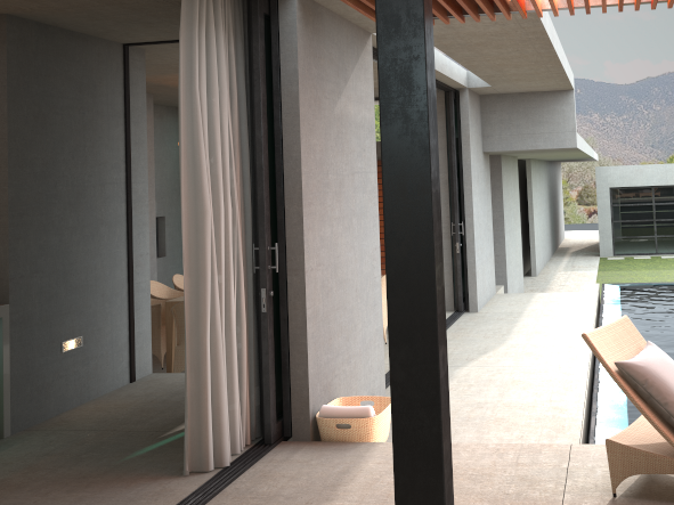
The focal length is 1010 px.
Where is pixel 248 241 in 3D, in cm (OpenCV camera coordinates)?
(-58, -8, 675)

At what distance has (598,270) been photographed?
2658 centimetres

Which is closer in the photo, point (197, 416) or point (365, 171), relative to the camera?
point (197, 416)

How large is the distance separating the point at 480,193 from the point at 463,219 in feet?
3.04

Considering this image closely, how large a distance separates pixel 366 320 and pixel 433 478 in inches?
231

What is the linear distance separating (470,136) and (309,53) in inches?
317

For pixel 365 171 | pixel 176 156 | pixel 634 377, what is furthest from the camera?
pixel 176 156

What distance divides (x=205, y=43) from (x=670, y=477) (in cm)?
369

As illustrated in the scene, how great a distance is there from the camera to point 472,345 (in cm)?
1196

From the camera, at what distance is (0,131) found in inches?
287

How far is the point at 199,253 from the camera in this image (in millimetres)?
6126

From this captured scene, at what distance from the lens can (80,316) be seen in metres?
8.28

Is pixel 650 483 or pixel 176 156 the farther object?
pixel 176 156

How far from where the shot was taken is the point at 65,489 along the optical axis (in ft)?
19.8

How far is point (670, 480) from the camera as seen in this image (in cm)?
555

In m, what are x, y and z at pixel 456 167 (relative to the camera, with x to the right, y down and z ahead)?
(1.74, -1.24, 14.62)

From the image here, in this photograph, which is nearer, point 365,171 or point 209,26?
point 209,26

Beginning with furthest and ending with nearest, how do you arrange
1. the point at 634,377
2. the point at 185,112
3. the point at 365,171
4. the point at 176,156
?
the point at 176,156 → the point at 365,171 → the point at 185,112 → the point at 634,377

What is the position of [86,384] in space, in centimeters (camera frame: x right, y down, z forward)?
(-197, 102, 838)

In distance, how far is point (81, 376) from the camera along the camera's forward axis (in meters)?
8.31

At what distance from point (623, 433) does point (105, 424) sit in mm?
3807

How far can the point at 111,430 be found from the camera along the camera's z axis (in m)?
7.39

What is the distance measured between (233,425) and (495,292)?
1094 centimetres
